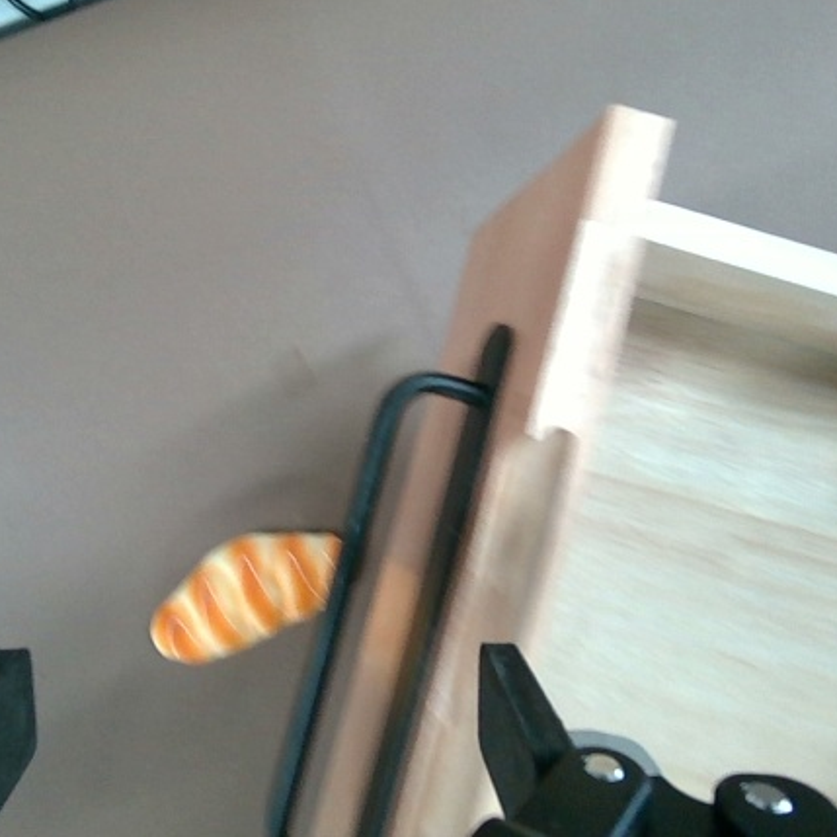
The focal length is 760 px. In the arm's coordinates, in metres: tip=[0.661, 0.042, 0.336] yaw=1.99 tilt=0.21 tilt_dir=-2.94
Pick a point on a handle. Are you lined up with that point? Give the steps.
Handle: pixel (352, 549)
Going straight down, the gripper lands at: (265, 478)
Gap right in the picture ≈ 0.031 m
Gap up in the picture ≈ 0.000 m
Picture right, in the arm's axes = (cos(yaw), sin(yaw)) = (cos(1.99), sin(1.99)) = (-0.407, 0.913)
Picture up, in the arm's axes = (-sin(yaw), cos(yaw)) = (-0.913, -0.407)
Move = gap right * picture right + gap up * picture up = 0.031 * (-0.407, 0.913) + 0.000 * (-0.913, -0.407) = (-0.013, 0.028) m
Target = tip + move = (0.661, 0.042) + (-0.013, 0.028) = (0.648, 0.070) m
Distance to move = sqrt((-0.013)^2 + 0.028^2) = 0.031 m
Lined up (within 0.02 m)? 0.031 >= 0.02, so no
